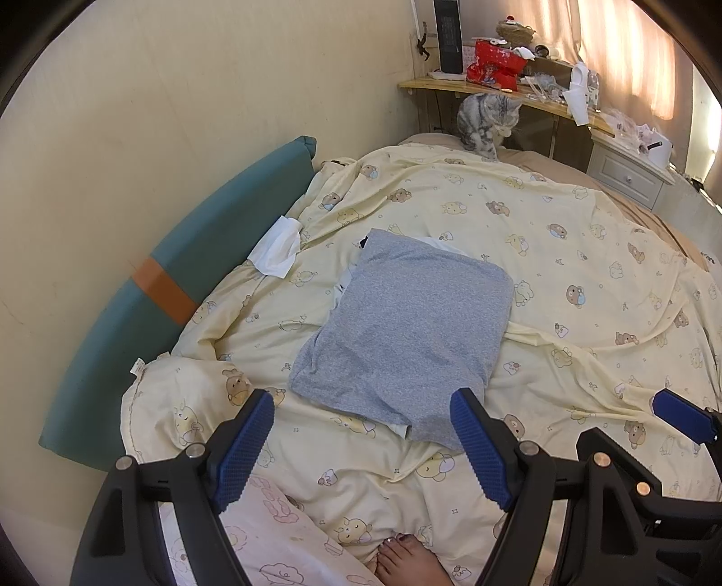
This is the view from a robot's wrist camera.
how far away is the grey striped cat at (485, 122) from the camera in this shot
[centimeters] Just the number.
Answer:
68
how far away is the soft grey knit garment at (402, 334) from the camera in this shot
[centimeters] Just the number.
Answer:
41
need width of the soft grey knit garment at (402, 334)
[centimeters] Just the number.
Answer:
28
